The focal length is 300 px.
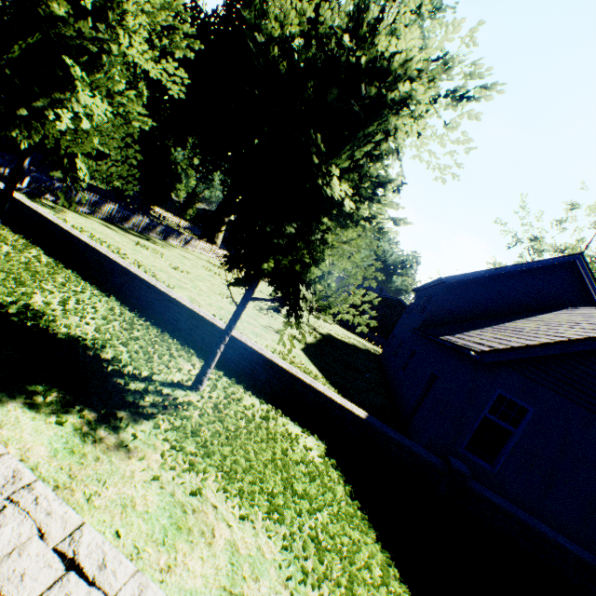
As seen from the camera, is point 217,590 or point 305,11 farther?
point 305,11

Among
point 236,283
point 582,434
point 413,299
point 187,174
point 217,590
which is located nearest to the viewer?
point 217,590

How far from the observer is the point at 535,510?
7.88m

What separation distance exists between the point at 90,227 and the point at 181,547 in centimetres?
1611

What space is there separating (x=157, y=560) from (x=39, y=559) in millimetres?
923

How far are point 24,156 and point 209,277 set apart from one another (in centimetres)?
1261

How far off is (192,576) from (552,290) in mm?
20823

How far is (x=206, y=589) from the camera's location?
2.73 meters

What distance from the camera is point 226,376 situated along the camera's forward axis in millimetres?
7082

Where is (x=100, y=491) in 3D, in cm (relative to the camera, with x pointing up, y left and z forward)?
(-199, 204, 307)

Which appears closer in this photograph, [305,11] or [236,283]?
[305,11]

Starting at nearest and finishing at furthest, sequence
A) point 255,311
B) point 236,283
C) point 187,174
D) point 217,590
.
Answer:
point 217,590
point 236,283
point 255,311
point 187,174

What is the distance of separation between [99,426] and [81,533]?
54.9 inches

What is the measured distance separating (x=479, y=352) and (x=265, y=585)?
7.19 m

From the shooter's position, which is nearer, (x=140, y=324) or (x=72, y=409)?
(x=72, y=409)

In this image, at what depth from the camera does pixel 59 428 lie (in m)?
3.50

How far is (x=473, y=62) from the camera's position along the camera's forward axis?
4625 mm

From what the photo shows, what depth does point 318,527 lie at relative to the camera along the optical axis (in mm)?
4125

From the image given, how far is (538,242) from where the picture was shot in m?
29.9

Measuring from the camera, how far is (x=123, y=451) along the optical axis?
12.0ft

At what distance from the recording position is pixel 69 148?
24.7 ft

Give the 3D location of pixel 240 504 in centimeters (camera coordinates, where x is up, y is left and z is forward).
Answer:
(-261, 73, 377)

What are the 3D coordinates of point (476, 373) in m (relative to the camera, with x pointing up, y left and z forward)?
(-2.12, -4.97, 8.31)
